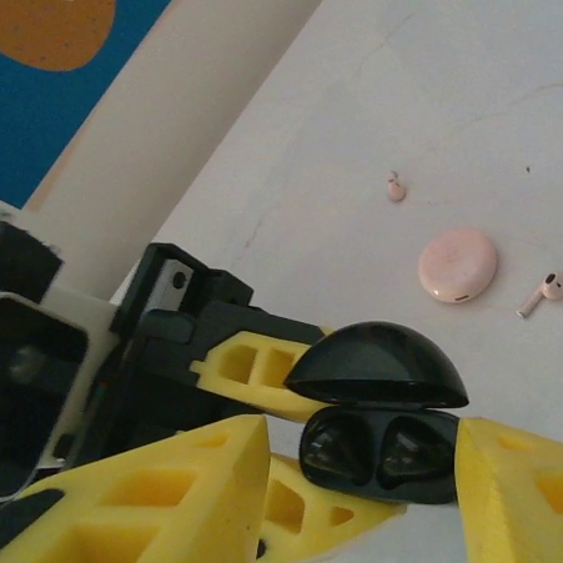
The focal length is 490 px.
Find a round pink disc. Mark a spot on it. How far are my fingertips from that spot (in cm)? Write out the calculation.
Where the fingertips would meet: at (362, 440), depth ≈ 9.4 cm
Round pink disc: at (460, 261), depth ≈ 29.4 cm
Ahead = object depth − fingertip depth = 29.4 − 9.4 = 20.0 cm
Right of the fingertips ≈ 6.1 cm
Down from the fingertips ≈ -3.6 cm
Straight-line distance = √(ahead² + right² + down²) = √(20.0² + 6.1² + (-3.6)²) = 21.2 cm
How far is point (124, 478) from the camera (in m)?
0.069
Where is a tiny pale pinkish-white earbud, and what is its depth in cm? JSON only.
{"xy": [556, 283], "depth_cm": 25.7}
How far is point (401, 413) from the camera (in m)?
0.113
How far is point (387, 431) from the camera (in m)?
0.113
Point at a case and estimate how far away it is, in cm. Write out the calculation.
Position in the image: (378, 445)
Edges: (363, 495), (386, 322)
Span in pixels = √((386 − 363)² + (495 − 322)²) = 175 px
Physical span ≈ 4.1 cm
Depth = focal length × physical span ÷ span in pixels = 490 × 4.1 ÷ 175 = 11.5 cm
